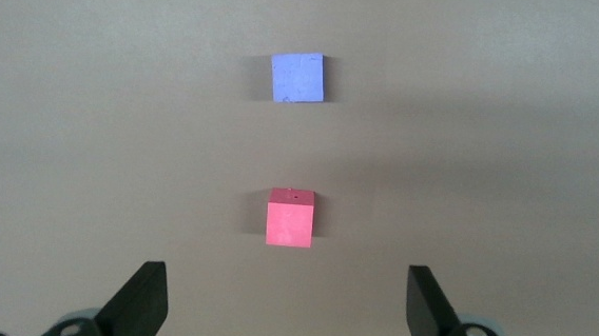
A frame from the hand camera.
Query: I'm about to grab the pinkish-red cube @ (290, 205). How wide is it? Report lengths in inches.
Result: About 2.3 inches across.
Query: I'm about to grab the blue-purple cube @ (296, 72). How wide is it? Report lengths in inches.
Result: About 2.4 inches across.
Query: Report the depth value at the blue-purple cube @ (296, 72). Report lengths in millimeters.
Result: About 498 millimeters.
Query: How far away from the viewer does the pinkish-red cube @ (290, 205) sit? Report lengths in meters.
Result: About 0.532 meters.
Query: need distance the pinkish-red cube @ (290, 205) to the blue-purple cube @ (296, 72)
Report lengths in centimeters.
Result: Around 17.2 centimeters.
